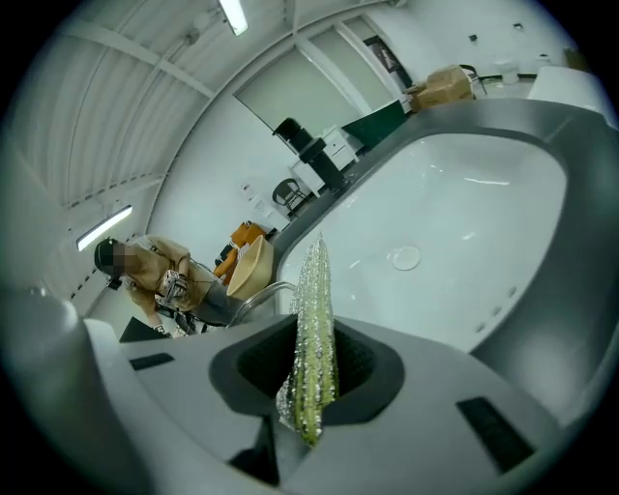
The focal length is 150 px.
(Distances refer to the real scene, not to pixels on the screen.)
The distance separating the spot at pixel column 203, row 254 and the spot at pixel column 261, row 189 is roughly 231 centimetres.
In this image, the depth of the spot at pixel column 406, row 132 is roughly 28 centimetres.
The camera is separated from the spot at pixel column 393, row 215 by 29 centimetres.
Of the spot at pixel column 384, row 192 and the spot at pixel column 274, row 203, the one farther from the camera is the spot at pixel column 274, row 203.
